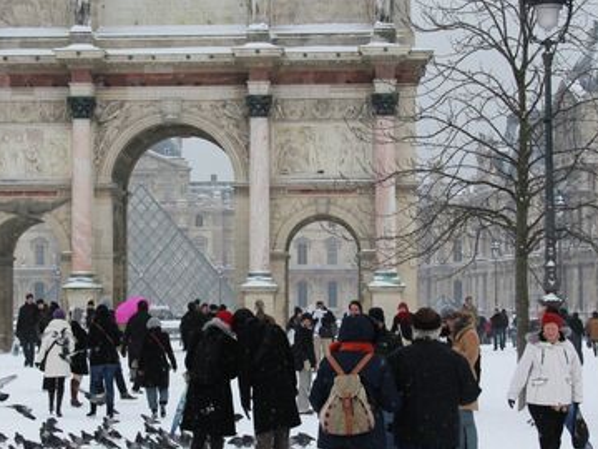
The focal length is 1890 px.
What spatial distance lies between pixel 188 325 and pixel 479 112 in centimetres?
603

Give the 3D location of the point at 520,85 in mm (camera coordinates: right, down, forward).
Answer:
(3179, -1992, 27383)

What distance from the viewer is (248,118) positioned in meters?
46.4

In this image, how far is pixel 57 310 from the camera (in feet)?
84.0

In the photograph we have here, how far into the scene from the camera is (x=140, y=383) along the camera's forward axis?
23.1m

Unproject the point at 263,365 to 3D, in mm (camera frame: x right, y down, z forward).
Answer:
(-278, 1091, 14741)

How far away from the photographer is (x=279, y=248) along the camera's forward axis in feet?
154

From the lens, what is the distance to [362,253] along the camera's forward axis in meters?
46.2

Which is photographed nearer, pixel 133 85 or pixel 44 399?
pixel 44 399

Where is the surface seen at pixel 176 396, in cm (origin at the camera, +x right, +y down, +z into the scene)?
(-183, 259, 2845)

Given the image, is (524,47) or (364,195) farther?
(364,195)

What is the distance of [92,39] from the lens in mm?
45518

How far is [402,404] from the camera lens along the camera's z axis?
37.5ft

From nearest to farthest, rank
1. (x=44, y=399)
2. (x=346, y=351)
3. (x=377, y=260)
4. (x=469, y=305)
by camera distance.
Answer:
1. (x=346, y=351)
2. (x=469, y=305)
3. (x=44, y=399)
4. (x=377, y=260)

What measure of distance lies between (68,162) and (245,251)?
496 cm

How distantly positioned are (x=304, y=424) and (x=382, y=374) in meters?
11.5

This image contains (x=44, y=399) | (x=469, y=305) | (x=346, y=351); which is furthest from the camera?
(x=44, y=399)

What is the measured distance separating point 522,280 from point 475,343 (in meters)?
9.11

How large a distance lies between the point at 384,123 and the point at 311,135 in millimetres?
2158

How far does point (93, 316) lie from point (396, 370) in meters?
13.2

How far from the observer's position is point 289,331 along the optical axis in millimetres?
44759

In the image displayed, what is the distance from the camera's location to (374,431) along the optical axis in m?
11.2

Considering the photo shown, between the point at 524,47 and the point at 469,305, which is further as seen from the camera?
the point at 524,47
